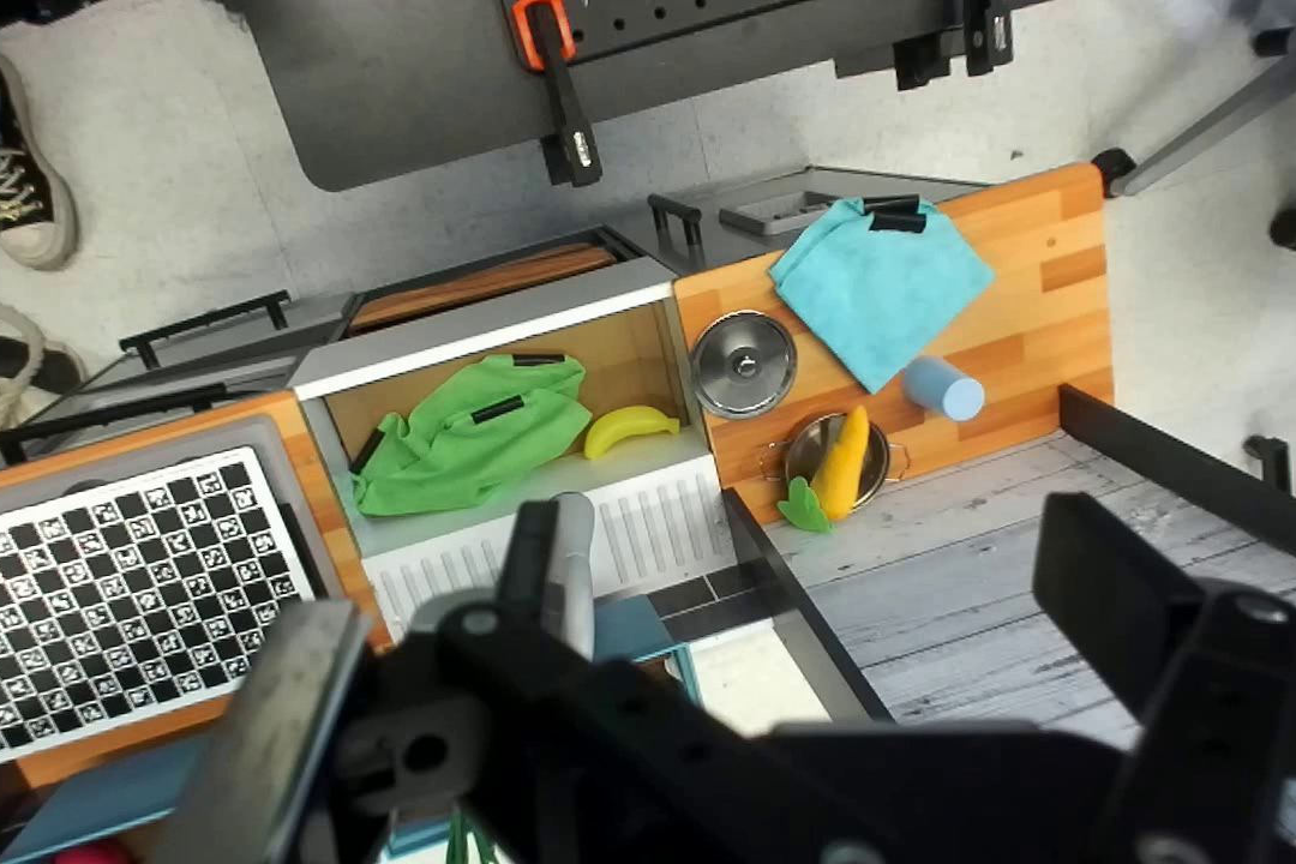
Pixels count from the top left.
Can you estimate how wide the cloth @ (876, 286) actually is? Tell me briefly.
Approximately 0.144 m.
